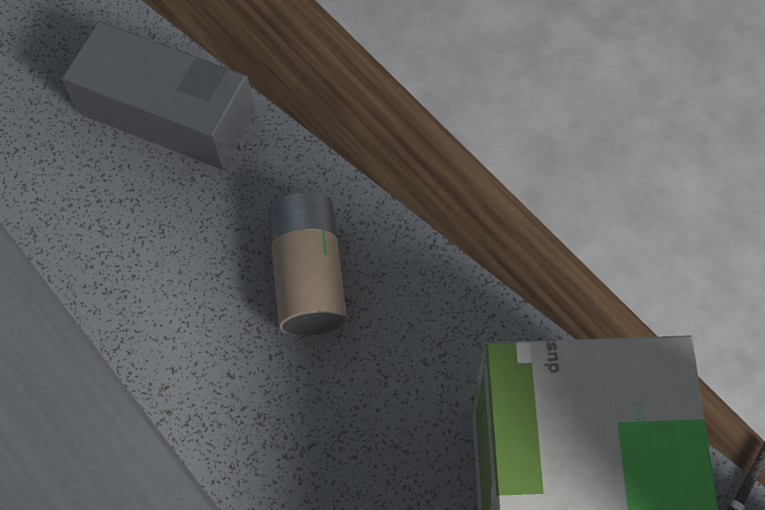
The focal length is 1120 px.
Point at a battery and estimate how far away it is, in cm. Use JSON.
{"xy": [306, 264], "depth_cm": 42.0}
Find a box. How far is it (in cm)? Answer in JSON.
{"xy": [160, 94], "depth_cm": 44.7}
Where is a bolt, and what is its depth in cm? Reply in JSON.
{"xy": [748, 482], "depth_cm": 40.5}
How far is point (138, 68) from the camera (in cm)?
45.2
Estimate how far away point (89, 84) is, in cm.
44.9
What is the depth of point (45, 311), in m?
0.18
